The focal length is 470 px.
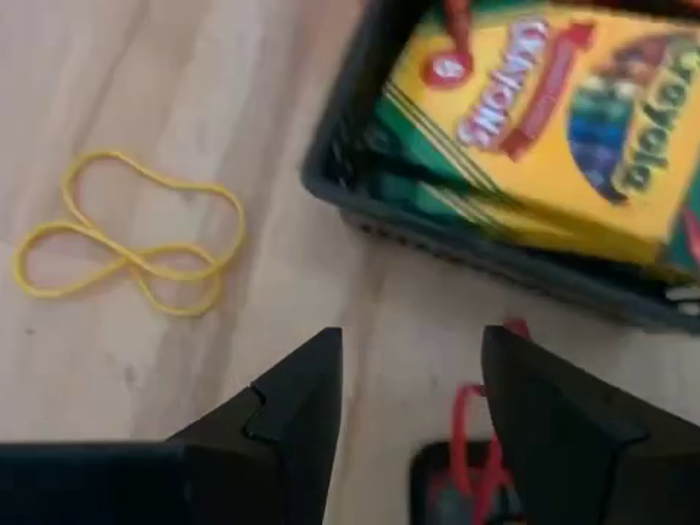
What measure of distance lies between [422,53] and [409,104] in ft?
0.068

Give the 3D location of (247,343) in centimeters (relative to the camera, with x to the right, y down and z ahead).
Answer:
(-3.6, 2.8, 16.5)

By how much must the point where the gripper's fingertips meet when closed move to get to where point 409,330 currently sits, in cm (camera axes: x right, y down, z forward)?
(0.8, 0.6, 6.4)

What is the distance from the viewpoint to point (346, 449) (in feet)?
0.525

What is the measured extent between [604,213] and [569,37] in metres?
0.061

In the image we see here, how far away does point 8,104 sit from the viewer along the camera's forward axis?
0.177 meters

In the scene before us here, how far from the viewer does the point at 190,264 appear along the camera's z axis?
0.170 m

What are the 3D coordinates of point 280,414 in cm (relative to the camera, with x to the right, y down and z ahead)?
(-0.9, 2.1, 6.5)

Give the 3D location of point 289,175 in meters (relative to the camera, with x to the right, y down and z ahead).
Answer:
(-0.023, -0.033, 0.182)

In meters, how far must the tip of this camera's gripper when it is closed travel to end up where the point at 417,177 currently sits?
0.064

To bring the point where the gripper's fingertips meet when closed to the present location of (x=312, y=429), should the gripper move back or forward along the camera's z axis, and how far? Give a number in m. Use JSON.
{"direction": "back", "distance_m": 0.036}

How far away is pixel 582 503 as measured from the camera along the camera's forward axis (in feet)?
0.212

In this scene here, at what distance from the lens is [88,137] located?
0.580 feet

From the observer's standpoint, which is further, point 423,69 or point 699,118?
point 423,69

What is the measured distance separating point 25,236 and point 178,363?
0.070 metres

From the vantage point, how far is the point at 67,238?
0.167 m

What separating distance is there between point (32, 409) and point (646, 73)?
0.704 ft

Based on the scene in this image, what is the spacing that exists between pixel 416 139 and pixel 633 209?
0.067 metres

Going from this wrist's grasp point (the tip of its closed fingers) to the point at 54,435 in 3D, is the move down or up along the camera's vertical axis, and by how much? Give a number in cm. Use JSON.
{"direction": "down", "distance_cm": 3.6}

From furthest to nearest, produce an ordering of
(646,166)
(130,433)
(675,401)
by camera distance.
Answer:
1. (675,401)
2. (130,433)
3. (646,166)

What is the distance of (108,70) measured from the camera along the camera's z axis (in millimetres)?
184

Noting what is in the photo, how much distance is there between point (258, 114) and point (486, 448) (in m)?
0.152

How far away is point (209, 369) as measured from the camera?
0.162 m

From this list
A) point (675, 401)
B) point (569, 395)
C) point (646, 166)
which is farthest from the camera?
point (675, 401)

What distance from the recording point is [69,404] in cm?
15.4

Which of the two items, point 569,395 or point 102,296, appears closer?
point 569,395
